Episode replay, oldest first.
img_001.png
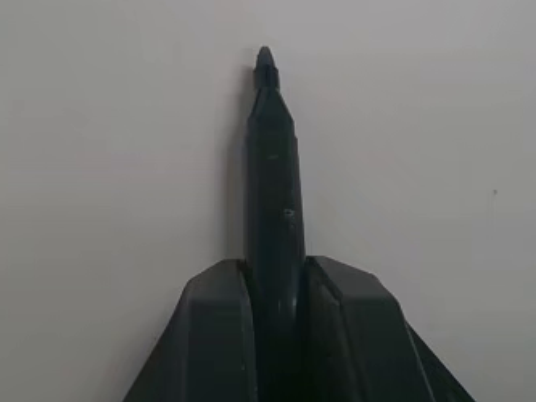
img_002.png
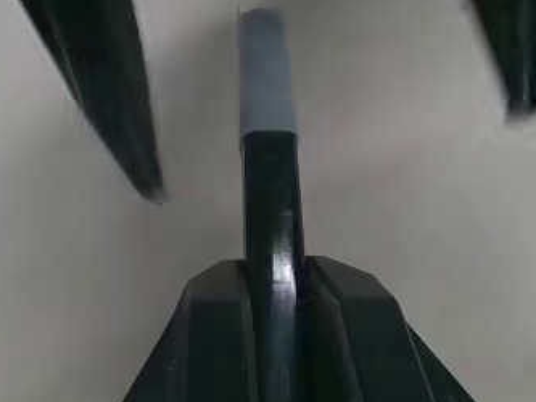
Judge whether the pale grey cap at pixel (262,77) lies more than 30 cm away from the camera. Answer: Nope.
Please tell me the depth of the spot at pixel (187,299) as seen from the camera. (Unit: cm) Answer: 8.1
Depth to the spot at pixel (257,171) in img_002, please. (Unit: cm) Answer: 10.1
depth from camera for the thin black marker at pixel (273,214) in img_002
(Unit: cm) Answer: 9.6
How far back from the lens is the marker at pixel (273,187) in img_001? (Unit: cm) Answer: 9.8
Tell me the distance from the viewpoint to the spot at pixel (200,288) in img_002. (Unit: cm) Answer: 8.5
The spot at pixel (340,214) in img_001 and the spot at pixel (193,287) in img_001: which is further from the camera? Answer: spot at pixel (340,214) in img_001
